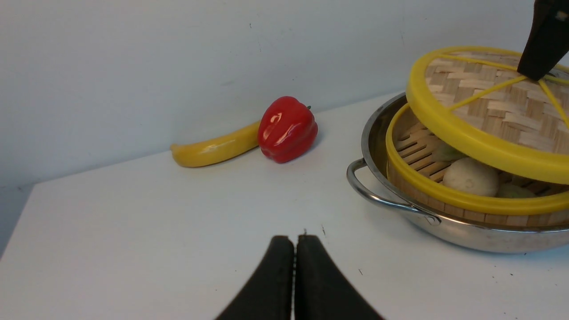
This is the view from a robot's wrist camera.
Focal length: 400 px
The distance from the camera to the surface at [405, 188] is forty-two centimetres.
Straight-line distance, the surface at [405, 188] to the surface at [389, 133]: seven centimetres.
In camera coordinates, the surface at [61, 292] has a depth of forty-five centimetres.
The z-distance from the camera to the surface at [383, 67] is sixty-seven centimetres.
